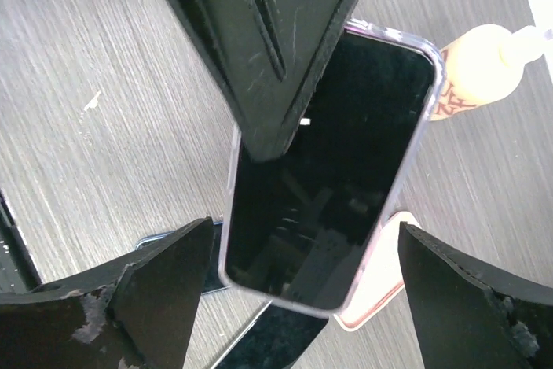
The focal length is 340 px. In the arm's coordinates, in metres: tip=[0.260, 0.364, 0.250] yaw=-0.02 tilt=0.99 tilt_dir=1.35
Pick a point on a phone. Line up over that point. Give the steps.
Phone: at (312, 198)
Going straight down, the gripper lands at: (297, 227)
Offset right in the picture ≈ 0.005 m
Offset up in the picture ≈ 0.013 m
Picture right, in the arm's axes = (cos(yaw), sin(yaw)) = (cos(-0.02), sin(-0.02)) = (1.000, -0.020)
Picture up, in the arm's axes = (-sin(yaw), cos(yaw)) = (0.020, 1.000)
Move = offset right × picture right + offset up × picture up = 0.005 × (1.000, -0.020) + 0.013 × (0.020, 1.000) = (0.005, 0.013) m
Goal = tip + move = (0.260, 0.364) + (0.005, 0.013) = (0.265, 0.377) m
Length of the move = √(0.005² + 0.013²) = 0.014 m
Lined up already (within 0.02 m)? 0.014 < 0.02, so yes
